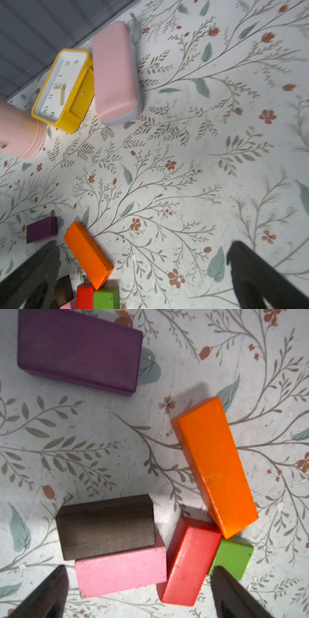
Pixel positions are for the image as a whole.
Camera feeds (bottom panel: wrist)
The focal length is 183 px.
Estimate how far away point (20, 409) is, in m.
0.10
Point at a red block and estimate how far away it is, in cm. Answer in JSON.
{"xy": [187, 562], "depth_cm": 13.1}
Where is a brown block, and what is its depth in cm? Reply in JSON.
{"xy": [106, 526], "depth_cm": 11.5}
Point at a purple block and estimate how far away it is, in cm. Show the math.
Location: (77, 351)
Opposite edges: (17, 335), (139, 361)
Span in the image = √((139 − 17)² + (361 − 335)²) = 125 px
Real span ≈ 5.9 cm
Depth = focal length × real span ÷ span in the image = 183 × 5.9 ÷ 125 = 8.6 cm
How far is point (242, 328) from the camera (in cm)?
11.6
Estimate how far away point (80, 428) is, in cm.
11.2
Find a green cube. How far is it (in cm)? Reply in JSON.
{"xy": [233, 557], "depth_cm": 13.7}
